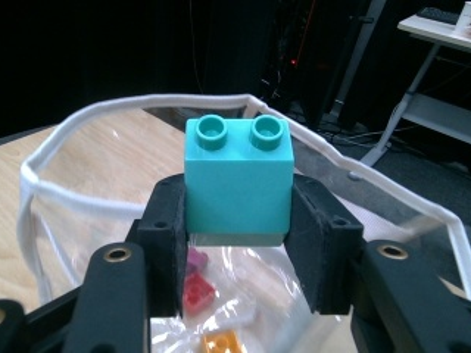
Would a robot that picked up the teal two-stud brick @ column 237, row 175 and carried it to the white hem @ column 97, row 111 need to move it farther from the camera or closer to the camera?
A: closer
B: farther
B: farther
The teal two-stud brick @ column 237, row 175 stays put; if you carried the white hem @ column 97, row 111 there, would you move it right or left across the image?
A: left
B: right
B: right
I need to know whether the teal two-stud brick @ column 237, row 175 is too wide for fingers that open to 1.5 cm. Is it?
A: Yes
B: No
A: Yes
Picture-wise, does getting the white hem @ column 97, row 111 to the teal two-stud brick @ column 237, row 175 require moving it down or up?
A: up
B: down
B: down
